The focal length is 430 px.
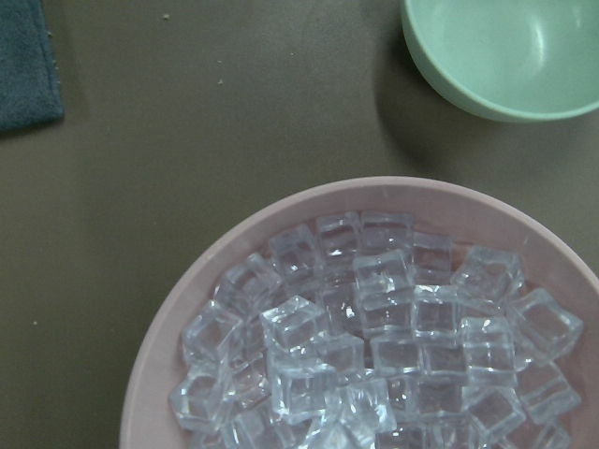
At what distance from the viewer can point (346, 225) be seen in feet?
0.667

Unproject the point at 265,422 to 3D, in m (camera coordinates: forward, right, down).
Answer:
(0.204, -0.017, 0.094)

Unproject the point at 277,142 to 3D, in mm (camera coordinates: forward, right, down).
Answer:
(263, -14, -49)

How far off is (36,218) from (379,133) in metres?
0.212

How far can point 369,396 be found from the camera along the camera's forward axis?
204 millimetres

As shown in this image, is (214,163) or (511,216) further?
(214,163)

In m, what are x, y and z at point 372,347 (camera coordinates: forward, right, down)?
(0.208, 0.035, 0.060)

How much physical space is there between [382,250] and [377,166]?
3.03 inches

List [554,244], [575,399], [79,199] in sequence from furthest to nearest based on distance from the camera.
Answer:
[79,199] → [575,399] → [554,244]

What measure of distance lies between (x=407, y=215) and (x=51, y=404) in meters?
0.230

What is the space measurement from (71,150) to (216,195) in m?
0.091

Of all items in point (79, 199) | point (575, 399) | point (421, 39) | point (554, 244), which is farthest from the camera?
point (79, 199)

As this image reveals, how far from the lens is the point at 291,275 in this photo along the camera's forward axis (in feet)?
0.666

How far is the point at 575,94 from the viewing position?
9.14 inches

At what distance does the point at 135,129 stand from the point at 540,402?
0.844 feet

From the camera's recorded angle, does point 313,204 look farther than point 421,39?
No

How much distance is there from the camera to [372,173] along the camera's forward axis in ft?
0.867

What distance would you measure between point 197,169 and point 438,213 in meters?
0.145

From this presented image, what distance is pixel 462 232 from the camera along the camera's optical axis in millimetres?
198

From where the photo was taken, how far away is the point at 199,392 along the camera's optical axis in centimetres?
19.5

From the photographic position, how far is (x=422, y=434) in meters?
0.203

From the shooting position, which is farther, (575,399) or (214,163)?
(214,163)

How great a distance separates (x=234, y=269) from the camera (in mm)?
190
